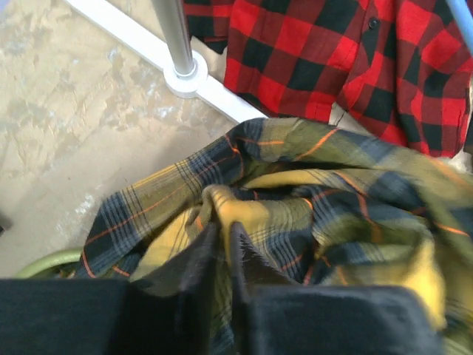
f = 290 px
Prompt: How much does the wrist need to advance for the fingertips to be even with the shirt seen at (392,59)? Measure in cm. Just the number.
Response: 27.1

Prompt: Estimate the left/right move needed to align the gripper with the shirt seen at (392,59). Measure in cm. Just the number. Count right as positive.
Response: 20.2

